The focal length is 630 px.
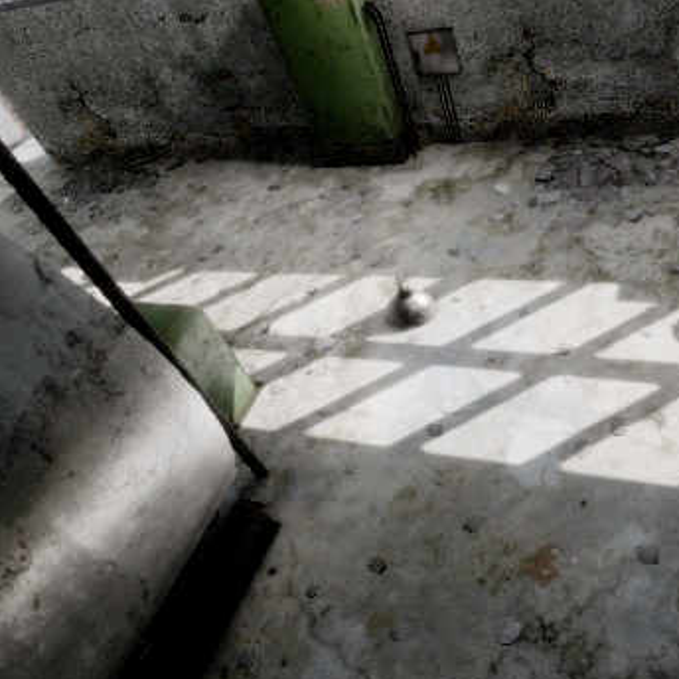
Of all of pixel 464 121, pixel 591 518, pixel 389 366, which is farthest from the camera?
pixel 464 121

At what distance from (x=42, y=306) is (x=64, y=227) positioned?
861mm

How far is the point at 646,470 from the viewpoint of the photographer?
4.74 meters

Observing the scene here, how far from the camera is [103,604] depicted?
12.6ft

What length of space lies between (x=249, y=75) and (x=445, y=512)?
783 centimetres

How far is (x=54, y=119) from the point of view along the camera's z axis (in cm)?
1315

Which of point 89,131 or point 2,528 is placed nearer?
point 2,528

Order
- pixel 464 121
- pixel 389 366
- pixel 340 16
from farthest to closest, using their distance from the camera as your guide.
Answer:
pixel 464 121 > pixel 340 16 > pixel 389 366

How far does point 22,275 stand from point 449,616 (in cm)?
353

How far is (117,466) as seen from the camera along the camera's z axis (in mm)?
3870

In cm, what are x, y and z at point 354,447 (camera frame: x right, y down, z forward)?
(17, 105, 608)

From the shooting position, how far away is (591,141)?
27.7 ft

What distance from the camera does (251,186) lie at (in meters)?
10.7

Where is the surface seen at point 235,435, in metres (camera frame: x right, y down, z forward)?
(-0.88, 0.88, 5.84)

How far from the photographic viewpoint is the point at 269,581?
17.6 feet

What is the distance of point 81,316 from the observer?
389 centimetres

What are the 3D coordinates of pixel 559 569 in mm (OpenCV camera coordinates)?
(1672, 1754, 4443)

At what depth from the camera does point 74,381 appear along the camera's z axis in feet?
12.3

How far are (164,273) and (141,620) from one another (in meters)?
6.12

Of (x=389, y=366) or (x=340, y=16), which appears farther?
(x=340, y=16)

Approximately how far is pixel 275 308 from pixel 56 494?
4.78m

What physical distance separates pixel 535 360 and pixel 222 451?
123 inches

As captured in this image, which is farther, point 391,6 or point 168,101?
point 168,101
